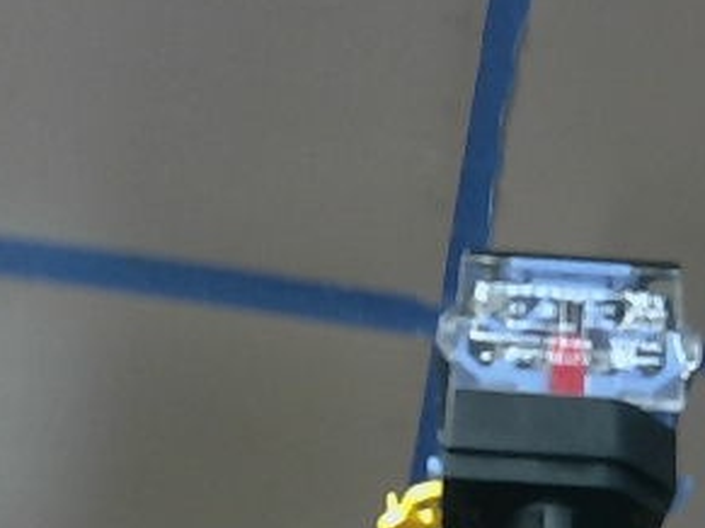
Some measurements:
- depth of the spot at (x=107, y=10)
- 10 inches
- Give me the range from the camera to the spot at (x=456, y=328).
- 6 inches
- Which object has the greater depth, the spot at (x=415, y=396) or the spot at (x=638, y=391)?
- the spot at (x=415, y=396)
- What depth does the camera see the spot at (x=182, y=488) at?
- 12 inches
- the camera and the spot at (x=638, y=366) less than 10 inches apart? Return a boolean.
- true
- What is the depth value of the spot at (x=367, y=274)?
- 11 inches
